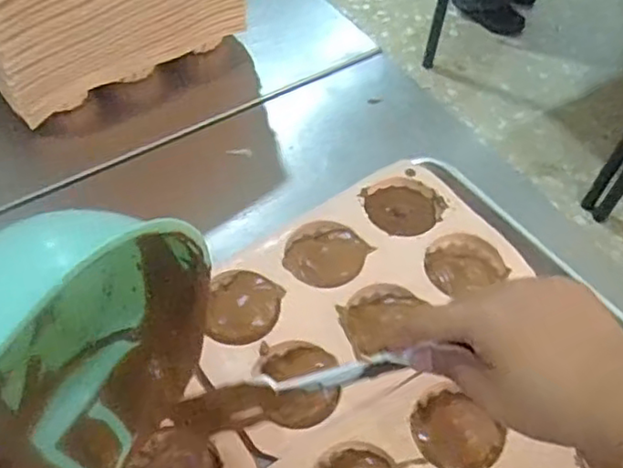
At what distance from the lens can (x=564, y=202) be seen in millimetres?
1604

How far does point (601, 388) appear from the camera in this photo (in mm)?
314

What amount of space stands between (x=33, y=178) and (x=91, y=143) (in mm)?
77

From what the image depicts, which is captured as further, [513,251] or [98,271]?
[513,251]

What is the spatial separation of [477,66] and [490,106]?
0.762ft

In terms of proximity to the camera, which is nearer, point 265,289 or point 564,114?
point 265,289

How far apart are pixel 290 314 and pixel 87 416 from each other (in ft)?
0.620

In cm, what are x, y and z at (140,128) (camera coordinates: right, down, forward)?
(-20.4, -12.7, 77.4)

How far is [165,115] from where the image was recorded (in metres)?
0.781

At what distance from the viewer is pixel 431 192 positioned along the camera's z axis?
609 mm

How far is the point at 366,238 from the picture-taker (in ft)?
1.888

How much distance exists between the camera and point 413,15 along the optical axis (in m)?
1.975

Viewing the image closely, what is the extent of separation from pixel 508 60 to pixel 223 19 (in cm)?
149.4

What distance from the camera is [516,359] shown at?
1.073 feet

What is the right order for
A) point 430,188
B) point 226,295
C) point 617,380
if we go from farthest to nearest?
point 430,188
point 226,295
point 617,380

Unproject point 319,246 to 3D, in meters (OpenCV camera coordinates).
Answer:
(0.007, 0.011, 0.574)

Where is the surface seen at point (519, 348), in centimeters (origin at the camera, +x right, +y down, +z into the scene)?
(10.4, 5.7, 32.7)

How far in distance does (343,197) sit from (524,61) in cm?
162.6

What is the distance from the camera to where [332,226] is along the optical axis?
58.9cm

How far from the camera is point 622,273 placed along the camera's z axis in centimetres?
157.9

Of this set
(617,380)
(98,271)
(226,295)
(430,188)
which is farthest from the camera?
(430,188)

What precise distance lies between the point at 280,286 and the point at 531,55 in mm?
1754

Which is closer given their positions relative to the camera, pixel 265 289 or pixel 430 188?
pixel 265 289
